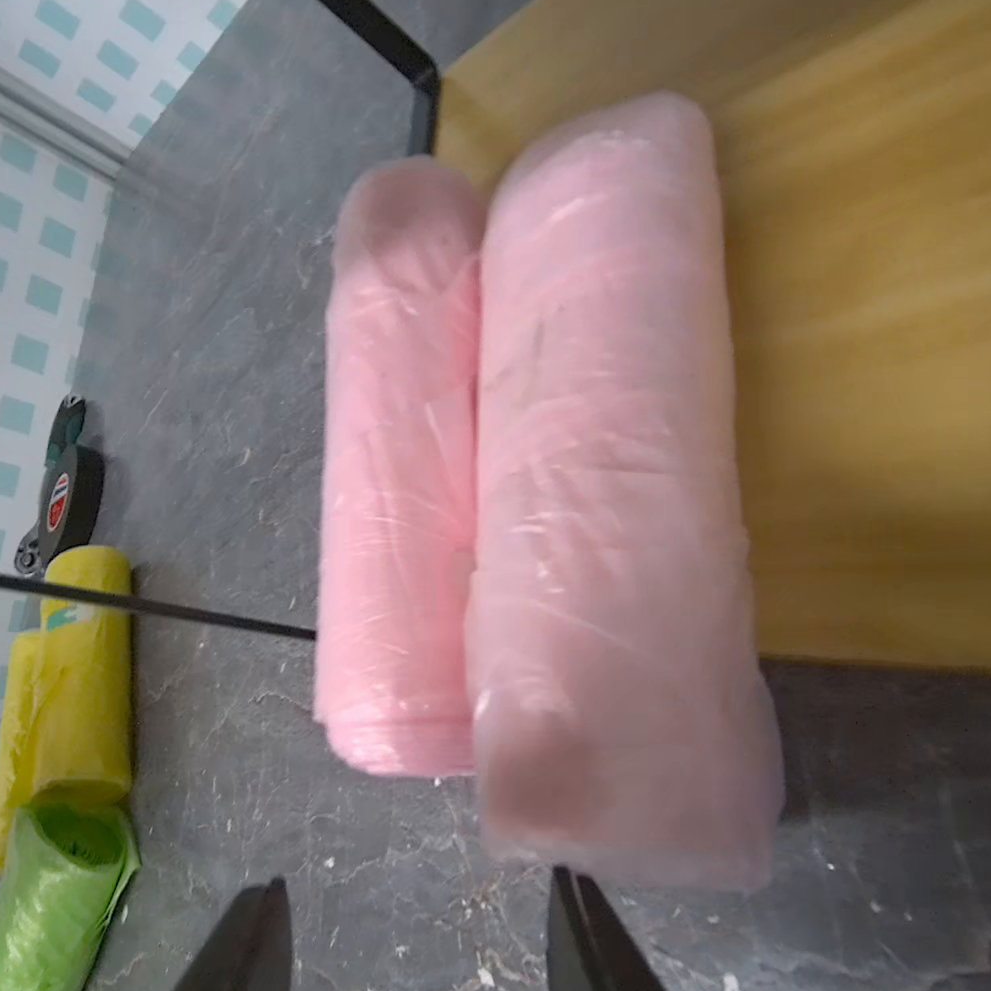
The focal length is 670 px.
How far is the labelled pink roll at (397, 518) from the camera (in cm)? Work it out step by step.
Physical span ≈ 14.4 cm
Opposite edges: (392, 774), (405, 160)
Apparent span = √((405 - 392)² + (774 - 160)²) = 614 px
Distance = focal length · physical span / apparent span = 670 · 14.4 / 614 = 15.7 cm
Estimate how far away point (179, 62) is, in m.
0.590
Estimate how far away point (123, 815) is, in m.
0.357
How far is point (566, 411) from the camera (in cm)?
11.7
